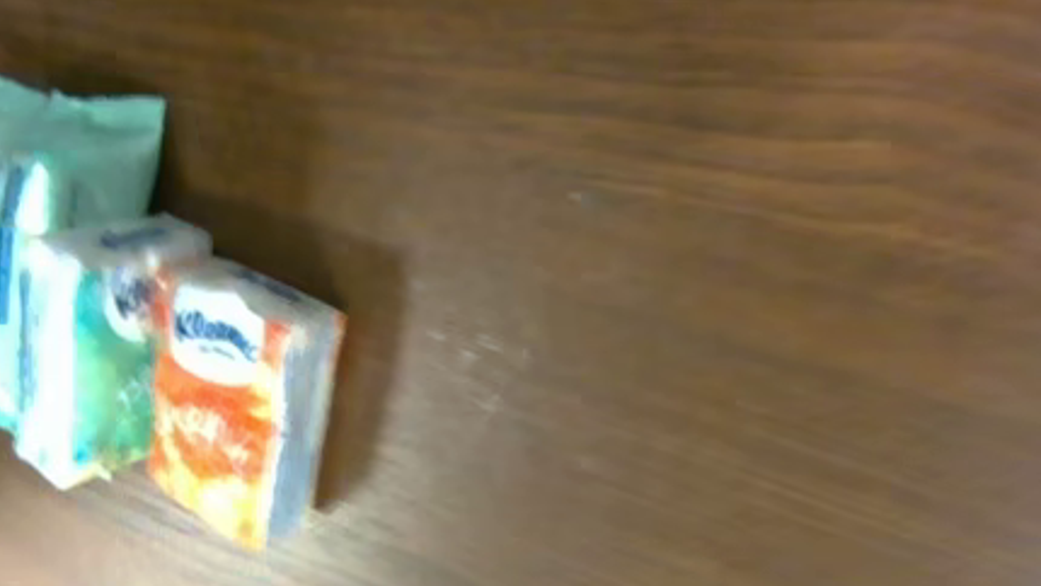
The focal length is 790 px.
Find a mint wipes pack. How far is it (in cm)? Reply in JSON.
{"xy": [47, 151], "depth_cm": 23.6}
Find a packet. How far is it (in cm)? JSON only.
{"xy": [95, 267], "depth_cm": 21.2}
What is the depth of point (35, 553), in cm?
35.9
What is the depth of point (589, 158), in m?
0.173
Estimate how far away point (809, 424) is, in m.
0.161
